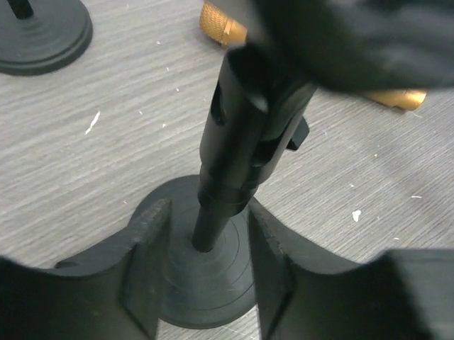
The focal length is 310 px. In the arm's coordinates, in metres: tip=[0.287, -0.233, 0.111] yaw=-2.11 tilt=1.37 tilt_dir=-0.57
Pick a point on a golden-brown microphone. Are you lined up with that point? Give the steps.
Golden-brown microphone: pixel (221, 27)
Where the gripper would land if lowered vertically: (204, 222)
Gap right in the picture ≈ 0.016 m
Gap up in the picture ≈ 0.202 m
Picture right, in the arm's axes = (cos(yaw), sin(yaw)) = (cos(-2.11), sin(-2.11)) = (-0.513, -0.858)
Picture up, in the arm's axes = (-sin(yaw), cos(yaw)) = (0.858, -0.513)
Move = gap right × picture right + gap up × picture up = 0.016 × (-0.513, -0.858) + 0.202 × (0.858, -0.513) = (0.165, -0.117) m
Goal = tip + move = (0.287, -0.233) + (0.165, -0.117) = (0.452, -0.350) m
Length of the move = √(0.165² + (-0.117)²) = 0.202 m
Lined up (within 0.02 m)? 0.202 ≥ 0.02, so no
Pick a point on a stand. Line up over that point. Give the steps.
Stand: pixel (27, 37)
Where the gripper would land if lowered vertically: (204, 222)
Gap right in the picture ≈ -0.160 m
Gap up in the picture ≈ 0.182 m
Picture right, in the arm's axes = (cos(yaw), sin(yaw)) = (cos(-2.11), sin(-2.11)) = (-0.513, -0.858)
Picture up, in the arm's axes = (-sin(yaw), cos(yaw)) = (0.858, -0.513)
Move = gap right × picture right + gap up × picture up = -0.160 × (-0.513, -0.858) + 0.182 × (0.858, -0.513) = (0.238, 0.044) m
Goal = tip + move = (0.287, -0.233) + (0.238, 0.044) = (0.525, -0.189) m
Length of the move = √(0.238² + 0.044²) = 0.242 m
Lined up already (within 0.02 m)? 0.242 ≥ 0.02, so no
